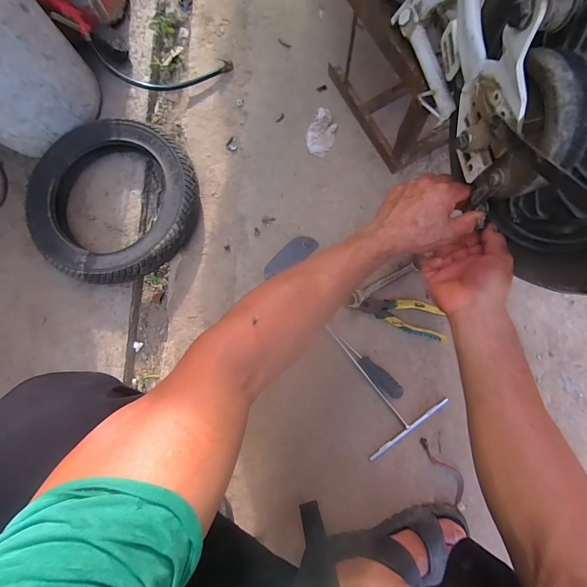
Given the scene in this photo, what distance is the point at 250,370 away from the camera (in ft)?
0.857

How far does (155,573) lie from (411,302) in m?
0.537

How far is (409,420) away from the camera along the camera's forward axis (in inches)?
22.11

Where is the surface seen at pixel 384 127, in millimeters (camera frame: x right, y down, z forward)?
(203, -370, 653)

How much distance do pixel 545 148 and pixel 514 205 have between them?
0.108 meters

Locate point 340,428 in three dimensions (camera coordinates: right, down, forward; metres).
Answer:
(0.092, 0.266, 0.574)

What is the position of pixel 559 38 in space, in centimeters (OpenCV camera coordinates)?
(23.1, -22.1, 25.3)

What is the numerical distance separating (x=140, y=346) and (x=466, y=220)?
66.6cm

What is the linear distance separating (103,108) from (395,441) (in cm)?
98.4

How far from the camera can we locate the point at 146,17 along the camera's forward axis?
0.734 meters

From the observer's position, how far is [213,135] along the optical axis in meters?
0.683

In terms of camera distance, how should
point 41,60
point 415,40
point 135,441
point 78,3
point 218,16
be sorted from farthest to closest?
1. point 218,16
2. point 78,3
3. point 41,60
4. point 415,40
5. point 135,441

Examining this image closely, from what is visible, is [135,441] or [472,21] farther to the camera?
[472,21]

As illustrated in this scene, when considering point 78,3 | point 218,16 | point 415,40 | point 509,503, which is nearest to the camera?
point 509,503

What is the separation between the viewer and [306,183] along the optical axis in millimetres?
640

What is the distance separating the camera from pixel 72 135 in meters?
0.653

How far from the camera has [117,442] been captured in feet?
0.598

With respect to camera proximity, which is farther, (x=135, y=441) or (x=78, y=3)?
(x=78, y=3)

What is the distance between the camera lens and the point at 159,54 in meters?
0.746

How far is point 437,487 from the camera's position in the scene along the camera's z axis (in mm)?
550

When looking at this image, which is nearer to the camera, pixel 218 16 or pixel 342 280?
pixel 342 280

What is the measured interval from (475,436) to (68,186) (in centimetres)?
88.3

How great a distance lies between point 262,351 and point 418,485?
19.62 inches
